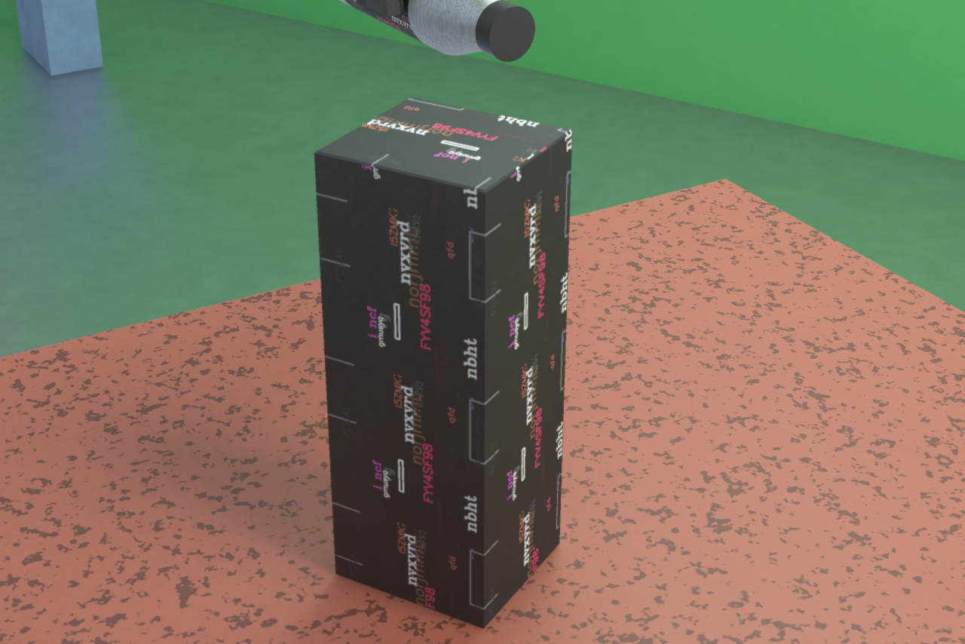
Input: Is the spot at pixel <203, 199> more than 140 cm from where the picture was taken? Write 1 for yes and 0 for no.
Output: 1
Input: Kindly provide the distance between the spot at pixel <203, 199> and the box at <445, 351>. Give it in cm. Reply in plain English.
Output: approx 233.7 cm
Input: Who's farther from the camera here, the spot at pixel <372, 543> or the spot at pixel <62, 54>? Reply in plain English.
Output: It's the spot at pixel <62, 54>.
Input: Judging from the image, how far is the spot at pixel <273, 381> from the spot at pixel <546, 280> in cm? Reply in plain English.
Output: That's roughly 25.1 cm.
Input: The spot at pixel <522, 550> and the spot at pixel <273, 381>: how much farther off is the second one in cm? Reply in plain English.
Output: Approximately 16.2 cm.
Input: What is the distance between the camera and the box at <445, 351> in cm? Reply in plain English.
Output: 60.7 cm, roughly.
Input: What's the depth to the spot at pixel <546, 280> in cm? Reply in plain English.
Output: It's 63.0 cm away.
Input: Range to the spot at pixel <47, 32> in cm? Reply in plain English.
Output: The spot at pixel <47, 32> sits about 340.1 cm away.
